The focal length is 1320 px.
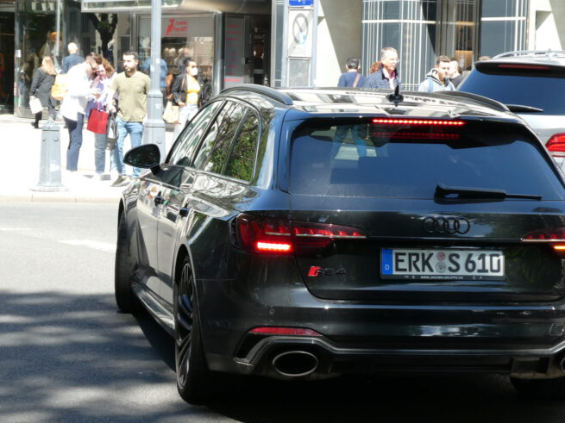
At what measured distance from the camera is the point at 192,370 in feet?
19.7

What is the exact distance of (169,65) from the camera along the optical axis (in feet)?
108

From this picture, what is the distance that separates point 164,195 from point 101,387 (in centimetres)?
120

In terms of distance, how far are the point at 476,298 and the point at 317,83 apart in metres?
22.9

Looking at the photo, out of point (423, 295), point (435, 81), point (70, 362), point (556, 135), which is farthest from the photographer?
point (435, 81)

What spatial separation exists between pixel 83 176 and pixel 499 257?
48.5ft

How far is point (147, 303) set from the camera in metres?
7.45

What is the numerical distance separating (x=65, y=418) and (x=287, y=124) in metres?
1.65

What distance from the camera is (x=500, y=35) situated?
23178 millimetres

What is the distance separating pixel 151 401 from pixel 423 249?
1.65m

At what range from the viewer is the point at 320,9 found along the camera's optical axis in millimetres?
28055

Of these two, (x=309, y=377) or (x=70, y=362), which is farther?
(x=70, y=362)

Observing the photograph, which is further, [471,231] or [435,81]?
[435,81]

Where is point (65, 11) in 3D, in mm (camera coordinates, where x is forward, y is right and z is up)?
(36096, -5885, 5442)

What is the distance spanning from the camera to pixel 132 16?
111ft

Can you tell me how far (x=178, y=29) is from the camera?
1285 inches

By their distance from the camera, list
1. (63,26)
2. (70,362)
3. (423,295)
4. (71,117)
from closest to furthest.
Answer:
(423,295) → (70,362) → (71,117) → (63,26)

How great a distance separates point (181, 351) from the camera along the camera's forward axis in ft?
20.7

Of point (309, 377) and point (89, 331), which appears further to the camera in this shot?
point (89, 331)

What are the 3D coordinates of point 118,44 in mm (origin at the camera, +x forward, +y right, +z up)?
(34429, -4253, 4345)

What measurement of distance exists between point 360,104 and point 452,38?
20.2m

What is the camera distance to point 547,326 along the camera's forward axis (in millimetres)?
5571

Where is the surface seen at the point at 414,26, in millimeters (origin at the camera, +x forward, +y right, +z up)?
(25603, 2563, 3602)
